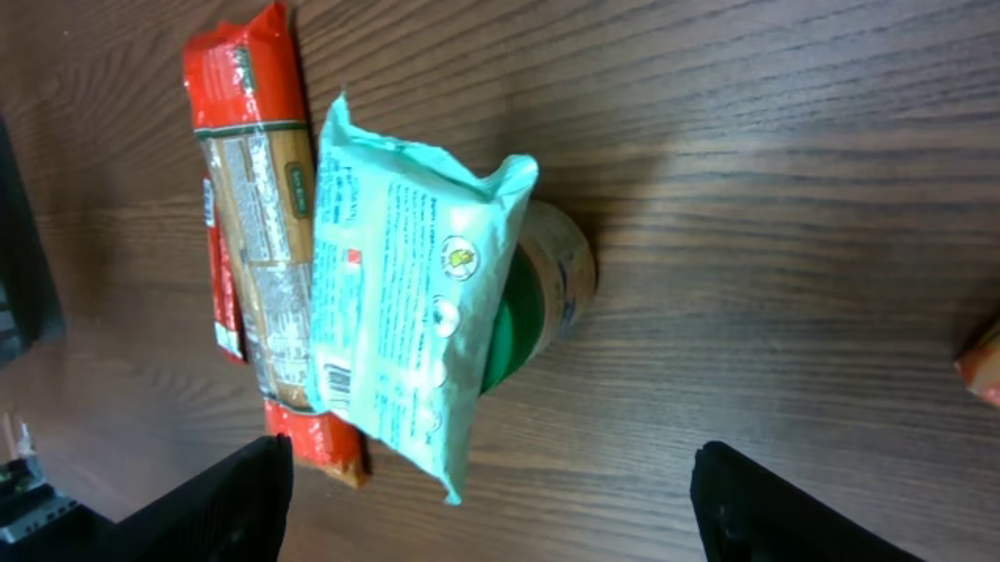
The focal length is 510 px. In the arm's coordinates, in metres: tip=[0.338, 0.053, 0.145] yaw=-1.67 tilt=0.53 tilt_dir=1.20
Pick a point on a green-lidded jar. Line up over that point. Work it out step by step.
Green-lidded jar: at (550, 286)
Spot straight below the gripper: (666, 272)
Error right in the image ≈ -0.033 m
Error up in the image ≈ 0.004 m
Image right, in the arm's axes = (cos(yaw), sin(yaw)) = (cos(-1.67), sin(-1.67)) = (-0.099, -0.995)
Image up, in the arm's axes = (-sin(yaw), cos(yaw)) = (0.995, -0.099)
Move = error right × image right + error up × image up = -0.033 × (-0.099, -0.995) + 0.004 × (0.995, -0.099) = (0.007, 0.032) m
Goal = tip + move = (0.338, 0.053) + (0.007, 0.032) = (0.345, 0.085) m
Distance to move = √(0.007² + 0.032²) = 0.033 m
Already lined up (within 0.02 m)? 0.033 ≥ 0.02, so no
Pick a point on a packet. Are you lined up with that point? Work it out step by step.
Packet: at (417, 224)
Spot straight below the gripper: (666, 272)
Error right in the image ≈ -0.051 m
Error up in the image ≈ 0.034 m
Image right, in the arm's axes = (cos(yaw), sin(yaw)) = (cos(-1.67), sin(-1.67)) = (-0.099, -0.995)
Image up, in the arm's axes = (-sin(yaw), cos(yaw)) = (0.995, -0.099)
Move = error right × image right + error up × image up = -0.051 × (-0.099, -0.995) + 0.034 × (0.995, -0.099) = (0.039, 0.047) m
Goal = tip + move = (0.338, 0.053) + (0.039, 0.047) = (0.377, 0.100) m
Distance to move = √(0.039² + 0.047²) = 0.061 m
Lined up (within 0.02 m)? 0.061 ≥ 0.02, so no
